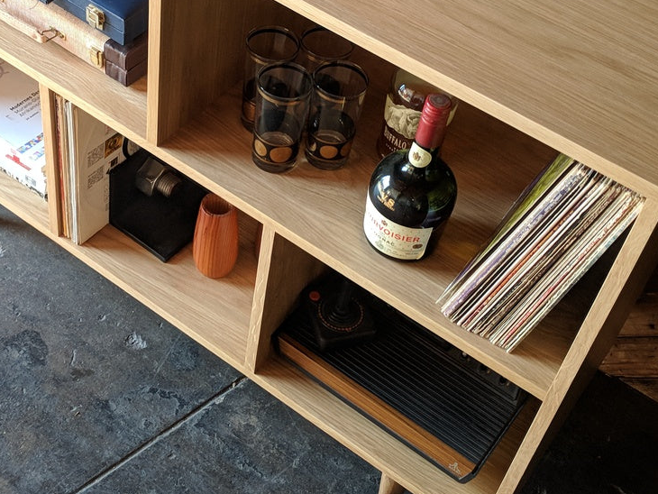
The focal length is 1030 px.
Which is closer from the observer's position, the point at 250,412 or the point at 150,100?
the point at 150,100

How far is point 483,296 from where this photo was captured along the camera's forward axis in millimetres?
1316

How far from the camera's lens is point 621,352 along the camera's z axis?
6.43 feet

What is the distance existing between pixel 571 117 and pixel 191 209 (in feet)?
3.00

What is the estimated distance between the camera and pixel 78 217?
1.75m

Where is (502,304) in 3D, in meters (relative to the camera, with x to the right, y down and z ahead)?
(0.21, 0.07, 1.31)

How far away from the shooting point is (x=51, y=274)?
197 centimetres

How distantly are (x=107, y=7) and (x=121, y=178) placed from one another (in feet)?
1.44

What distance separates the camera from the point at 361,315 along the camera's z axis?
5.50ft

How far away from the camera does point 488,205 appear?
1446 millimetres

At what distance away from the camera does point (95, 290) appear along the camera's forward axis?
195 cm

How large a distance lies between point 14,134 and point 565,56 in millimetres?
1084

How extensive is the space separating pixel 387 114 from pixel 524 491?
2.49 feet

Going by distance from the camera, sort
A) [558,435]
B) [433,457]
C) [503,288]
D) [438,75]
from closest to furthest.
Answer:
[438,75], [503,288], [433,457], [558,435]

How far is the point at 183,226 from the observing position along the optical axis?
1825mm

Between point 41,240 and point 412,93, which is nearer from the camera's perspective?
point 412,93

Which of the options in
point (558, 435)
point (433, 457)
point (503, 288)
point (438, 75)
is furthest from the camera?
point (558, 435)

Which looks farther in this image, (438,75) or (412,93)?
(412,93)

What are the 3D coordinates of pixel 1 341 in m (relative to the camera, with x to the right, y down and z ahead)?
(-0.59, 0.17, 1.86)

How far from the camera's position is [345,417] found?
1657mm

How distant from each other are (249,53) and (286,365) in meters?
0.53

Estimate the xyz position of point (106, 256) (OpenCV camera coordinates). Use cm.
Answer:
(-39, 2, 180)

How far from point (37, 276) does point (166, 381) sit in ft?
1.12
